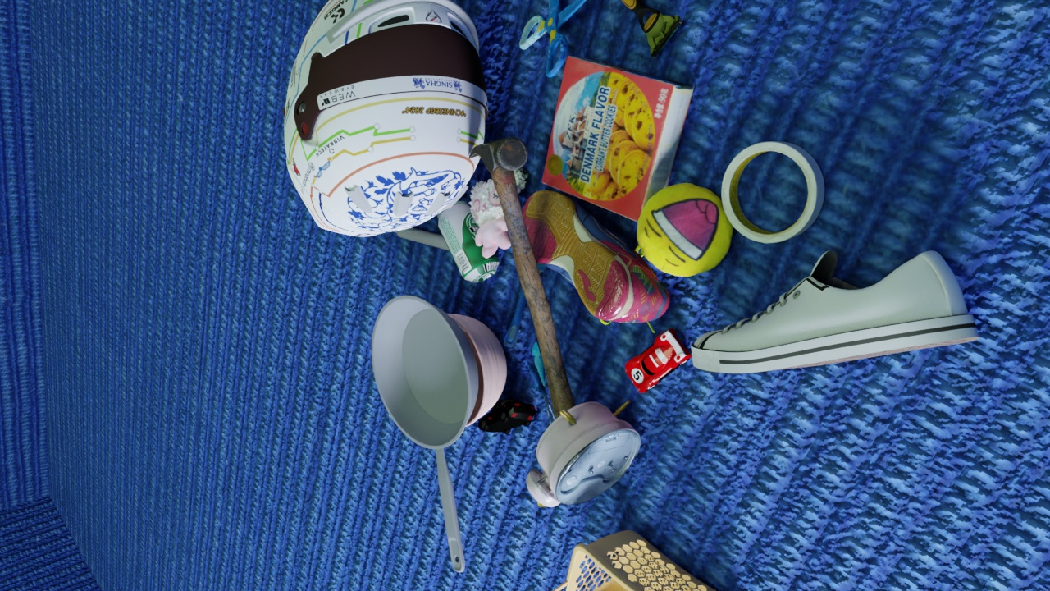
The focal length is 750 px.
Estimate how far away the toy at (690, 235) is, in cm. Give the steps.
Edge pixels: (636, 229), (733, 229)
True span ~ 9.6 cm
Span in pixels = 733 - 636 = 97 px
Depth = focal length * true span / span in pixels = 750 * 9.6 / 97 = 74.2 cm
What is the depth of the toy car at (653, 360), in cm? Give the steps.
Edge pixels: (630, 379), (680, 341)
True span ~ 6.8 cm
Span in pixels = sqrt((680 - 630)**2 + (379 - 341)**2) = 63 px
Depth = focal length * true span / span in pixels = 750 * 6.8 / 63 = 81.0 cm
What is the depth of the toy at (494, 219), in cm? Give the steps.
Edge pixels: (514, 171), (494, 255)
True span ~ 10.7 cm
Span in pixels = sqrt((514 - 494)**2 + (255 - 171)**2) = 86 px
Depth = focal length * true span / span in pixels = 750 * 10.7 / 86 = 93.3 cm
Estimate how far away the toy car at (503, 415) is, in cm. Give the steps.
Edge pixels: (477, 425), (534, 407)
True span ~ 8.0 cm
Span in pixels = sqrt((534 - 477)**2 + (425 - 407)**2) = 60 px
Depth = focal length * true span / span in pixels = 750 * 8.0 / 60 = 100.0 cm
